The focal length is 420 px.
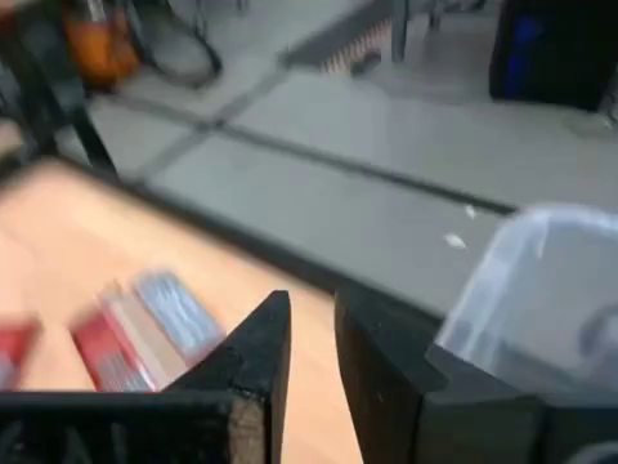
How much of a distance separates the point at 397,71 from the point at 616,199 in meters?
1.355

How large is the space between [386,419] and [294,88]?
259.4cm

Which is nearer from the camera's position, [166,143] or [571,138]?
[571,138]

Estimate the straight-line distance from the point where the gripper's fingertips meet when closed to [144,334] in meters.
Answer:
0.279

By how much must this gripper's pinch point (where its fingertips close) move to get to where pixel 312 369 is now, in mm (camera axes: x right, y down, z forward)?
(2, 85, 210)

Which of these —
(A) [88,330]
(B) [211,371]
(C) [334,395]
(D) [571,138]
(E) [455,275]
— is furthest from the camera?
(D) [571,138]

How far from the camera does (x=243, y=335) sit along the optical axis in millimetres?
76

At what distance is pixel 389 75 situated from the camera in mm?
2464

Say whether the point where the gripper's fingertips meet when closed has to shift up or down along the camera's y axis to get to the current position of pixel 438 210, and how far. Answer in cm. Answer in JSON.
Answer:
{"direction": "up", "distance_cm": 10.0}

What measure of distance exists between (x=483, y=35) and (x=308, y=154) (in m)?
1.523

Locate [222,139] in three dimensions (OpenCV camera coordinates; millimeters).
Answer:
(-463, -487, 2174)

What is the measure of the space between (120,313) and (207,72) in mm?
2761

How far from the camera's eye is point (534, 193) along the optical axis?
163.9cm

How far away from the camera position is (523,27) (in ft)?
6.299

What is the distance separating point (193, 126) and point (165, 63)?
3.453 feet

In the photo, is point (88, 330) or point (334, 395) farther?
point (88, 330)

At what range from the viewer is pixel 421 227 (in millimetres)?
1575

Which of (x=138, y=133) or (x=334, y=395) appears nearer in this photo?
(x=334, y=395)

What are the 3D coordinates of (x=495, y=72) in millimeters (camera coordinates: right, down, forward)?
(895, -771, 2107)

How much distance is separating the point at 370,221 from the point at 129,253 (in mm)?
1274

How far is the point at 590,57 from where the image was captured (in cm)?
186.7

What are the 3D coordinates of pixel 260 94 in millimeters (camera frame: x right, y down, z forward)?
(-296, -827, 2502)

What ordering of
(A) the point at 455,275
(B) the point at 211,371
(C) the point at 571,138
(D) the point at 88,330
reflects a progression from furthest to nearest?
(C) the point at 571,138, (A) the point at 455,275, (D) the point at 88,330, (B) the point at 211,371

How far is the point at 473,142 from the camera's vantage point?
1.916m

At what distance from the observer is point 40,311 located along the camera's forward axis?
1.253 feet

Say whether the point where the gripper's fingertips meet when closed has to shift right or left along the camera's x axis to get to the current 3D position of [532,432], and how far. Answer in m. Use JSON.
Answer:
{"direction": "right", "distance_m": 0.020}

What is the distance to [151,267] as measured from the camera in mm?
411
